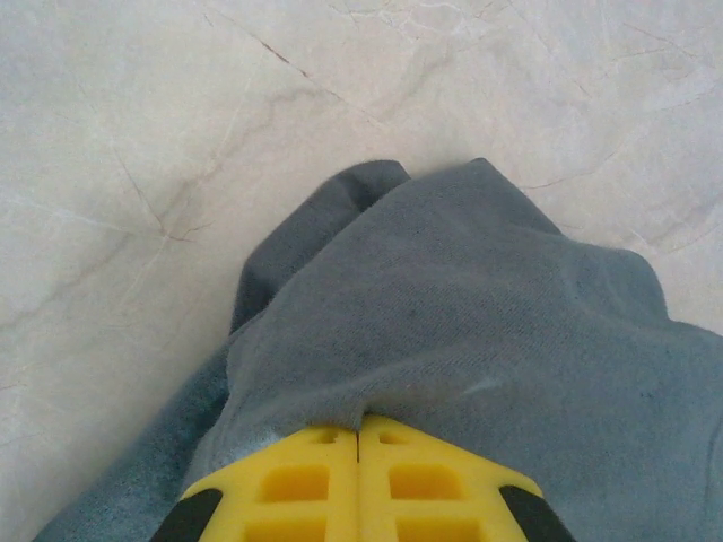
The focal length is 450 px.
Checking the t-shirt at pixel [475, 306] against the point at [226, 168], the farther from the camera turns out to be the point at [226, 168].
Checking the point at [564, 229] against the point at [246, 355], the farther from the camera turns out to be the point at [564, 229].
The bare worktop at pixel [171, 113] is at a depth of 13.3 cm.
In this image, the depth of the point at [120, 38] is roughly 12.5 cm.
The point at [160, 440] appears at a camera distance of 13.6 cm.
